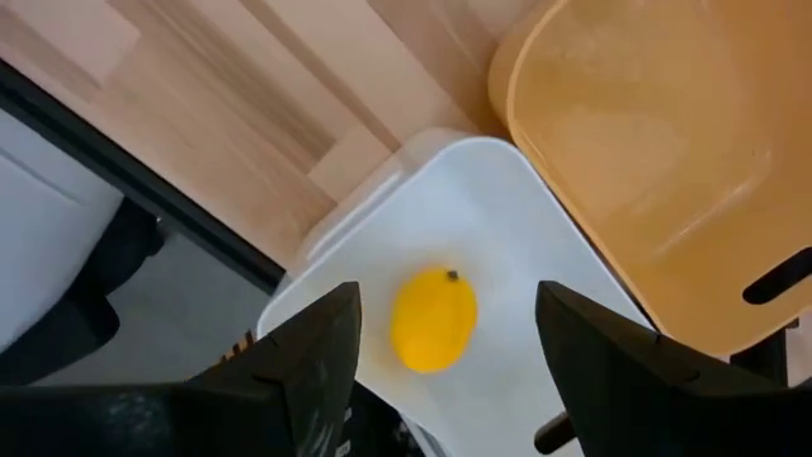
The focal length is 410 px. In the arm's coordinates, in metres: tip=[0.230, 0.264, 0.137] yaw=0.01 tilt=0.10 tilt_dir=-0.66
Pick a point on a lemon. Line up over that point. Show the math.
Lemon: pixel (433, 316)
Going straight down, the gripper lands at: (411, 162)
Error right in the picture ≈ 0.009 m
Error up in the picture ≈ -0.080 m
Picture right, in the arm's axes = (cos(yaw), sin(yaw)) = (cos(0.01), sin(0.01)) = (1.000, 0.010)
Picture up, in the arm's axes = (-sin(yaw), cos(yaw)) = (-0.010, 1.000)
Move = error right × picture right + error up × picture up = 0.009 × (1.000, 0.010) + (-0.080) × (-0.010, 1.000) = (0.010, -0.080) m
Target = tip + move = (0.230, 0.264) + (0.010, -0.080) = (0.240, 0.184) m
Length of the move = √(0.010² + (-0.080)²) = 0.081 m
Lined up before the move (within 0.02 m)? 0.081 ≥ 0.02, so no
